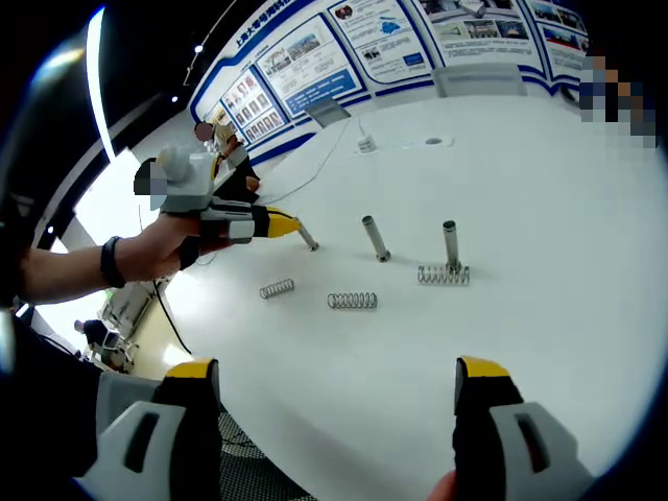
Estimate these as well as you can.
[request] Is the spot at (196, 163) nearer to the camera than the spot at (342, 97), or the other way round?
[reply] The spot at (196, 163) is closer.
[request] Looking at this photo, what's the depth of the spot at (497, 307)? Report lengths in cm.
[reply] 14.8 cm.
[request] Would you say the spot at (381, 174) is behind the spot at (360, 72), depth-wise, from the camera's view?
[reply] no
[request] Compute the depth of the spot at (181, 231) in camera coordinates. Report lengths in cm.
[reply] About 19.3 cm.
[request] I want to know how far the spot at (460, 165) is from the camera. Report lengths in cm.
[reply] It's about 30.4 cm away.
